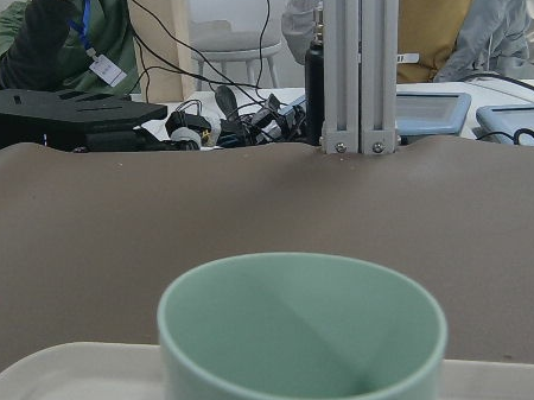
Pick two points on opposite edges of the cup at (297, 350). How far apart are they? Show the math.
True size ≈ 7.7 cm
Opposite edges: (161, 350), (443, 350)
Size in pixels = 443 - 161 = 282 px
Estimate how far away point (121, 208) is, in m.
0.444
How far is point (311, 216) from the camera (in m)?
0.407
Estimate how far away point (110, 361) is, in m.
0.265
